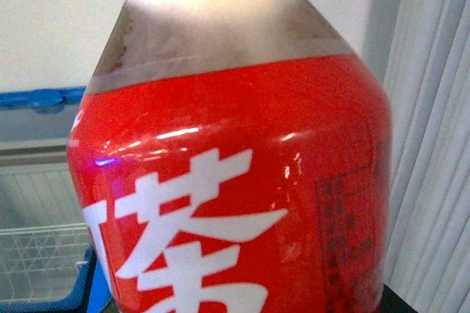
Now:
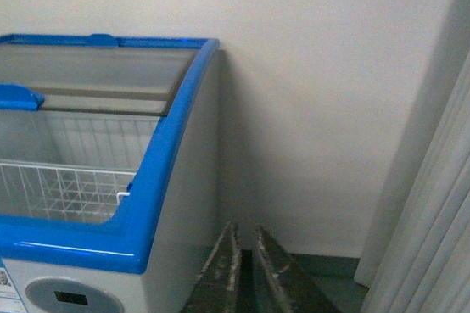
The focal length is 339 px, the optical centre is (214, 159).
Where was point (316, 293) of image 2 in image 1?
on the gripper
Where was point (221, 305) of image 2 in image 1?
on the gripper
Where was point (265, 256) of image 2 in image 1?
on the gripper
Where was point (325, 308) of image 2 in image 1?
on the gripper
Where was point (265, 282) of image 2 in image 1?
on the gripper
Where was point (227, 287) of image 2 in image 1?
on the gripper
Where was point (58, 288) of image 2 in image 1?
out of view
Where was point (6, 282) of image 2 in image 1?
out of view
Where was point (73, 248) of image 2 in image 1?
out of view
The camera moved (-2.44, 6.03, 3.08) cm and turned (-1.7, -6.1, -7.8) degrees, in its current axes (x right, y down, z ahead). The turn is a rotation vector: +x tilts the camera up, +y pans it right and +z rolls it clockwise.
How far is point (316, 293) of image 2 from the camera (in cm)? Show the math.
Match in image 1: it moves with the camera, so can't triangulate
Depth ~ 7.1 cm
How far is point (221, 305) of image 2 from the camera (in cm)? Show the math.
Match in image 1: it moves with the camera, so can't triangulate
Depth ~ 6.7 cm
